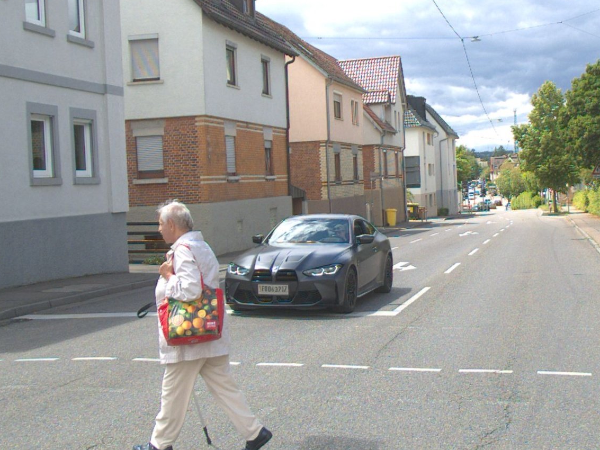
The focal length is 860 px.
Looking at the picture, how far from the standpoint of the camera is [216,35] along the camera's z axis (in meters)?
28.3

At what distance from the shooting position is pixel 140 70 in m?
28.0

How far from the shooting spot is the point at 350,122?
46641mm

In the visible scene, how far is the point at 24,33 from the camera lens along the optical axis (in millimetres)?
18131

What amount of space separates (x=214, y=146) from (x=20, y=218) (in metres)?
10.8

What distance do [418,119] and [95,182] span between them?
190 feet

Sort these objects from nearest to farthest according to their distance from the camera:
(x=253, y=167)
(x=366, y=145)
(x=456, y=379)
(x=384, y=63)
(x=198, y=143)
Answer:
(x=456, y=379)
(x=198, y=143)
(x=253, y=167)
(x=366, y=145)
(x=384, y=63)

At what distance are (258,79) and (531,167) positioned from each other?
46.6 m

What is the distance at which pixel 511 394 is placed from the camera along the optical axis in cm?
696

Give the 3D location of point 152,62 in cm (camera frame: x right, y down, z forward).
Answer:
(-470, -497, 2789)

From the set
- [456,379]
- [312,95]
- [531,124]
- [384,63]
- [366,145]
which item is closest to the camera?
[456,379]

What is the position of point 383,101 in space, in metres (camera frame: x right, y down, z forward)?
(5.50, -7.81, 56.15)

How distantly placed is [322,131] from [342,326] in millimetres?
31113

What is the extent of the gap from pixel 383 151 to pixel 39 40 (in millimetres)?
38865

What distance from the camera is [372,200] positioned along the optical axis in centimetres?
5502

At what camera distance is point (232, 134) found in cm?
2958

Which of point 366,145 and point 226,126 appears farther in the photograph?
point 366,145

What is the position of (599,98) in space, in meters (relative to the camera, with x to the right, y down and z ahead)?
(15.53, -6.26, 43.06)

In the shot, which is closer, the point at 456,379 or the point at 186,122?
the point at 456,379

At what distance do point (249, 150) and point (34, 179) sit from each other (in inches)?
528

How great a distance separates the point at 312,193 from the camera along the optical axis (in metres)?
42.3

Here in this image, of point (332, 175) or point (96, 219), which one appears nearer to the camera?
point (96, 219)

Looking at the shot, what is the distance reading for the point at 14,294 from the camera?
54.6ft
